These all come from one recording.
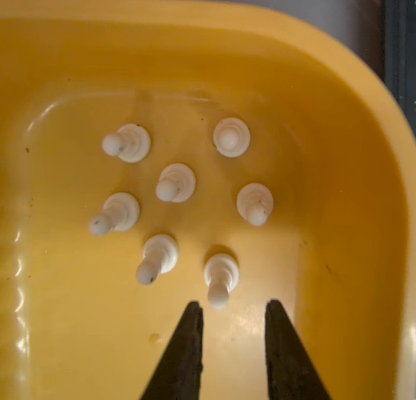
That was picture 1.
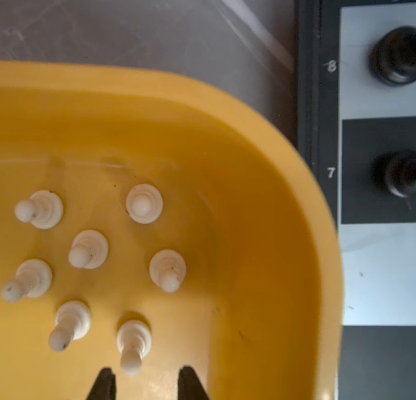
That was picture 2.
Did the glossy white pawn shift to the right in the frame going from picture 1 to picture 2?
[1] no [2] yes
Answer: [1]
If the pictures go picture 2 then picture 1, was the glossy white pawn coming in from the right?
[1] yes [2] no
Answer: [2]
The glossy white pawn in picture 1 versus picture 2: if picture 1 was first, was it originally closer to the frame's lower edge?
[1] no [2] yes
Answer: [1]
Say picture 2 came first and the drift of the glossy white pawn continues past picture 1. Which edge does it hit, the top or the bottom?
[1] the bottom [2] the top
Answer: [2]
